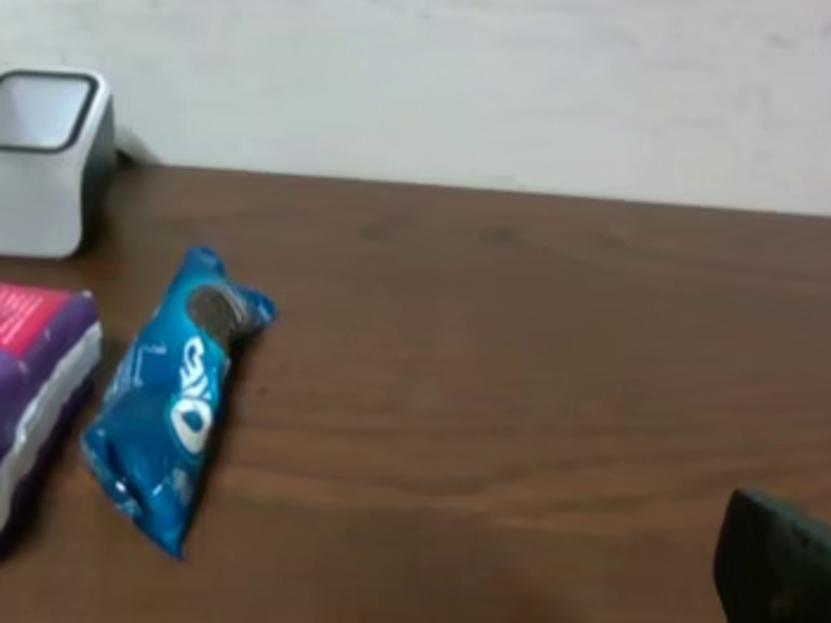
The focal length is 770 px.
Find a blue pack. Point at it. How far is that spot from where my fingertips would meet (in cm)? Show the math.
Where the fingertips would meet: pixel (313, 573), depth ≈ 9.5 cm
Blue pack: pixel (145, 446), depth ≈ 29.8 cm
Forward = object depth − fingertip depth = 29.8 − 9.5 = 20.3 cm
Right of the fingertips ≈ -6.6 cm
Down from the fingertips ≈ 2.6 cm
Distance = √(forward² + right² + down²) = √(20.3² + (-6.6)² + 2.6²) = 21.5 cm
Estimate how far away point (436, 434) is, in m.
0.359
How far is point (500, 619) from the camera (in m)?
0.276
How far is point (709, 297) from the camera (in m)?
0.477
